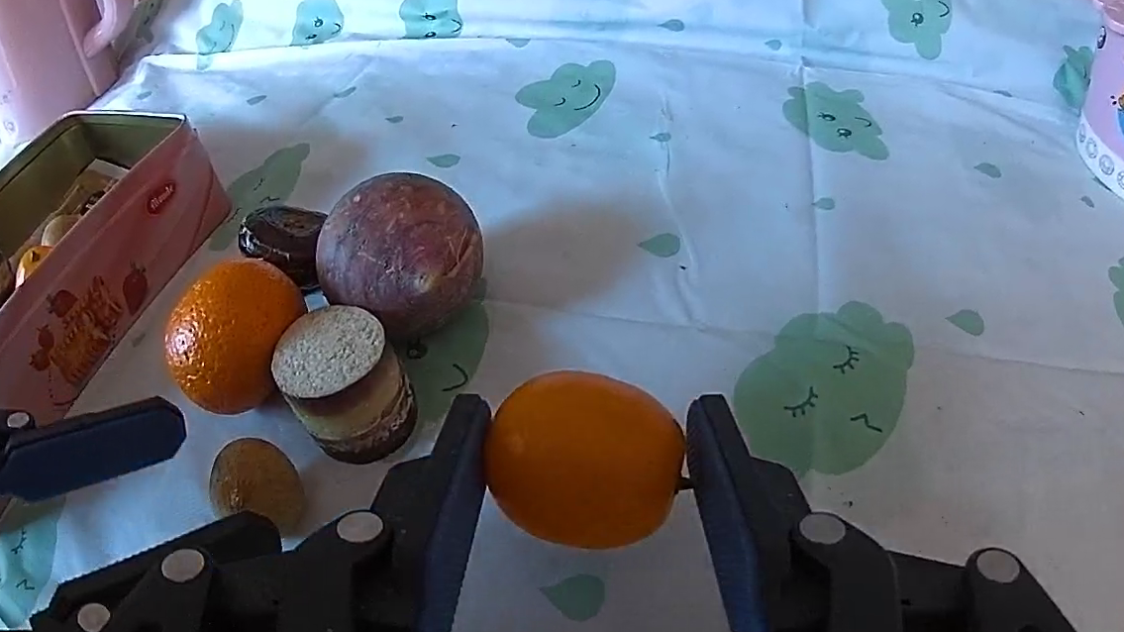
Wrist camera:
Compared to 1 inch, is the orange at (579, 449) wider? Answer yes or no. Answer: yes
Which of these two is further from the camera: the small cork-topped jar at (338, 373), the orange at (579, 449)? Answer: The small cork-topped jar sits farther back.
